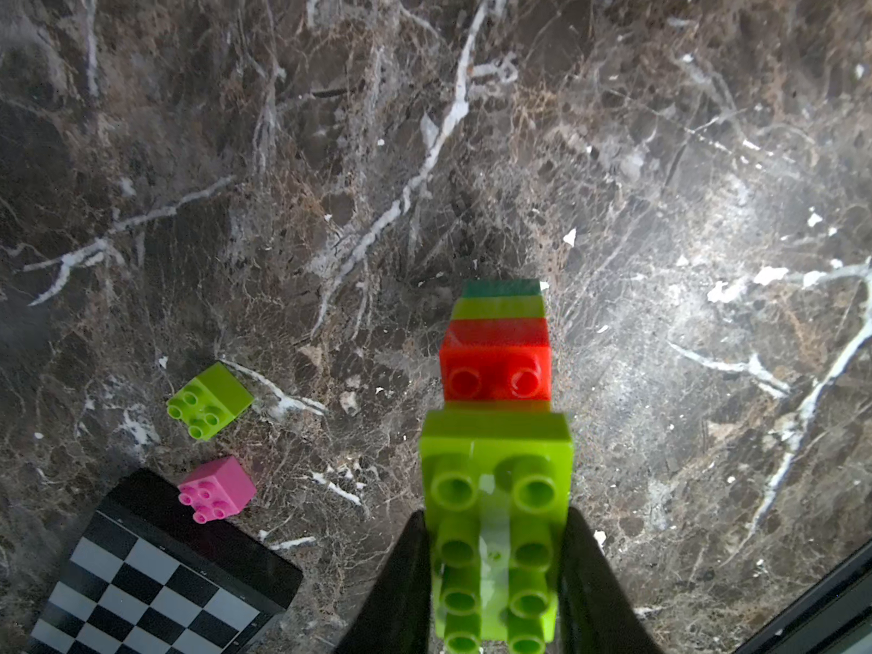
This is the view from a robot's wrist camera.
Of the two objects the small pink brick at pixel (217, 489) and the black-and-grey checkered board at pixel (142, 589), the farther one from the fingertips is the black-and-grey checkered board.
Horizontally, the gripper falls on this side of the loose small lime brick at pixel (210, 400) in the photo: right
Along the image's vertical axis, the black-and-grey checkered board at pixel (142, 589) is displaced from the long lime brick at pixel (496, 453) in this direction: down.
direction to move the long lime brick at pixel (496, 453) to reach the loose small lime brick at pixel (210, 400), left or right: left
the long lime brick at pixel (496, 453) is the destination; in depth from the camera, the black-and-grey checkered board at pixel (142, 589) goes closer
